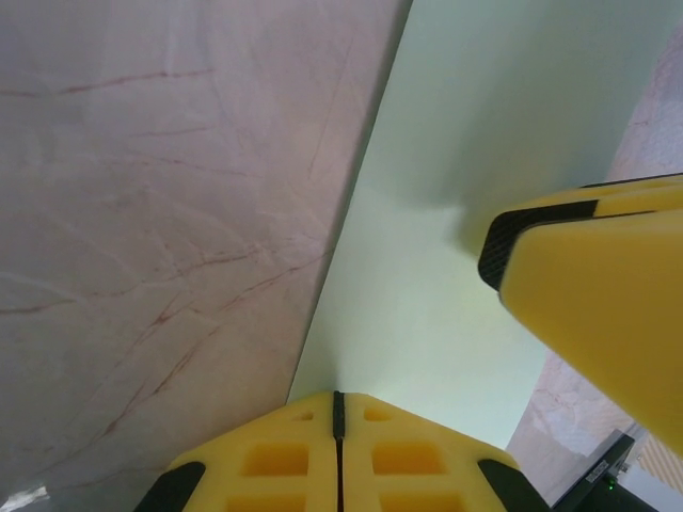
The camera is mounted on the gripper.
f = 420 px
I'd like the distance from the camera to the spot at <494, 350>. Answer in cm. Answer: The camera is 13.4 centimeters from the spot at <494, 350>.
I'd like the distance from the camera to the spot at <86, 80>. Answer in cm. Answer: The camera is 4.4 centimeters from the spot at <86, 80>.
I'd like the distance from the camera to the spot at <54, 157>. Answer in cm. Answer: The camera is 4.5 centimeters from the spot at <54, 157>.
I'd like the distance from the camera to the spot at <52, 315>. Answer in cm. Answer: The camera is 5.1 centimeters from the spot at <52, 315>.
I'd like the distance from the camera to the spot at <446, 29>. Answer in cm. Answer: The camera is 7.3 centimeters from the spot at <446, 29>.
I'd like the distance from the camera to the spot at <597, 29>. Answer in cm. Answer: The camera is 10.6 centimeters from the spot at <597, 29>.
